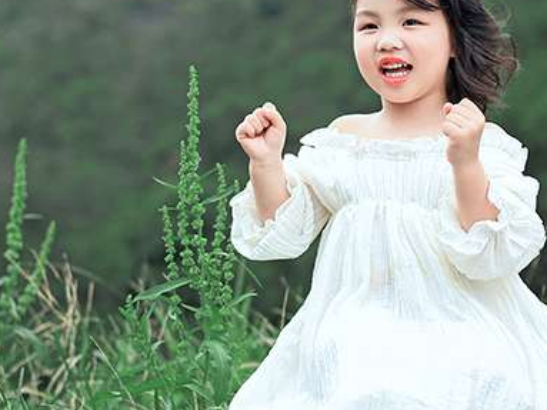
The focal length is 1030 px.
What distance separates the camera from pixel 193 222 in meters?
2.70

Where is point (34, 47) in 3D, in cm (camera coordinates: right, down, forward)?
(-389, -258, 1728)

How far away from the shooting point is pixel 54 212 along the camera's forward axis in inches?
541

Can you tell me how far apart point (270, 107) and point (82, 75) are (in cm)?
1464

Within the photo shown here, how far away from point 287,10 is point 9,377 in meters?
13.0

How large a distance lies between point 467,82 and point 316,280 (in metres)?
0.64

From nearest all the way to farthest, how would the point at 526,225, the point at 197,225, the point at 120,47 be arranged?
the point at 526,225
the point at 197,225
the point at 120,47

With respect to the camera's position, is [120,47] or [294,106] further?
[120,47]

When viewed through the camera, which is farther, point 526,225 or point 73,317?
point 73,317

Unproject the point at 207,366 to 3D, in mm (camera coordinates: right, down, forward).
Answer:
(-177, 441, 2830)

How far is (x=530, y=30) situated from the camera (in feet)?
43.6

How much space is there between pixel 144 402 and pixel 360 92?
29.8ft

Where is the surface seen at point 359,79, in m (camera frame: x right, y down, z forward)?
(1.03, -1.50, 12.25)

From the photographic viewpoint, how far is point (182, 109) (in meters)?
14.7

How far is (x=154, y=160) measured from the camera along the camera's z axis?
47.0ft

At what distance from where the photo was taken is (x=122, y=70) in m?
16.5

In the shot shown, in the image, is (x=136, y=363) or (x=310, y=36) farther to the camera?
(x=310, y=36)

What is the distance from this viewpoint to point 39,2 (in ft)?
60.1

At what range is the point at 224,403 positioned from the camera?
108 inches

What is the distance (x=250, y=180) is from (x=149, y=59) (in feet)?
47.0

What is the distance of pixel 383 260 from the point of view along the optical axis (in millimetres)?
2369

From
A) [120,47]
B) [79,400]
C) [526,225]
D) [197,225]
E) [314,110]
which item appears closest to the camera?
[526,225]

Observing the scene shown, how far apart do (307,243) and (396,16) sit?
1.97 ft
